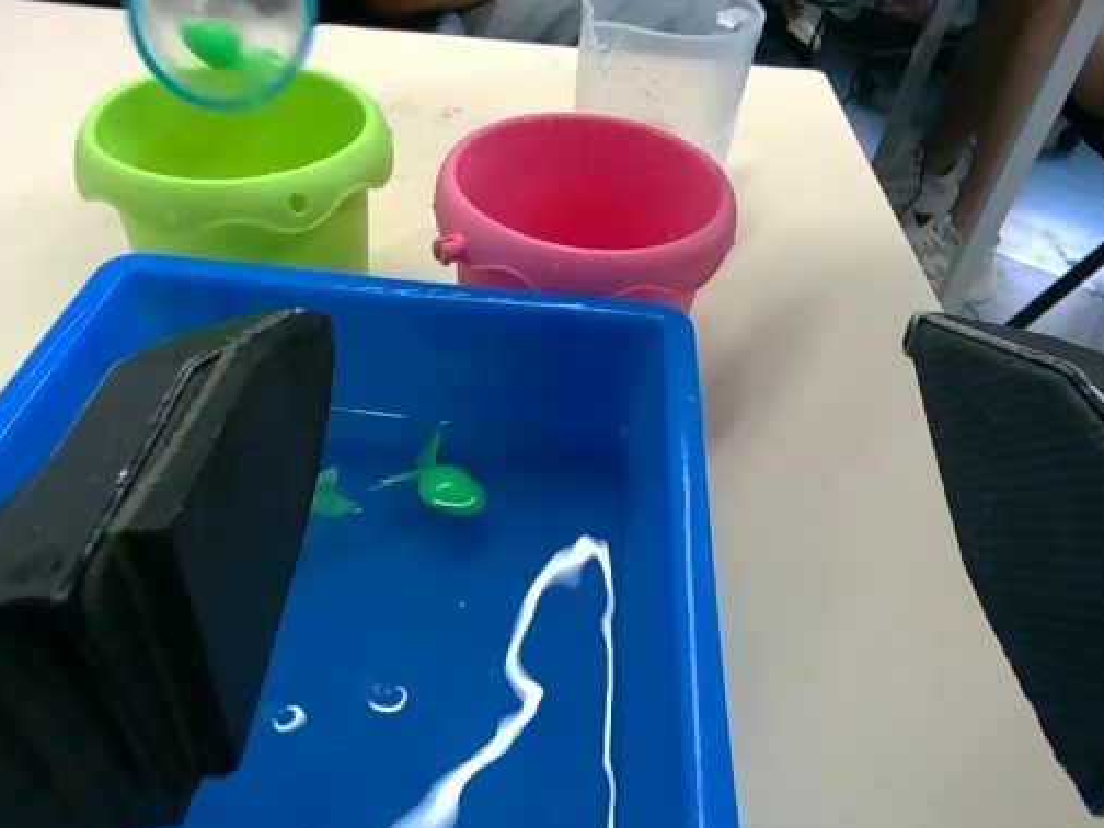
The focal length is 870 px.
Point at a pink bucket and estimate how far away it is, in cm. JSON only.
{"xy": [583, 204], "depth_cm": 36.8}
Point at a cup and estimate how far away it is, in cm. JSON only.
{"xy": [691, 73], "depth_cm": 42.8}
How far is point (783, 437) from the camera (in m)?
0.343
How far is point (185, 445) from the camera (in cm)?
6.3
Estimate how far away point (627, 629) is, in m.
0.251
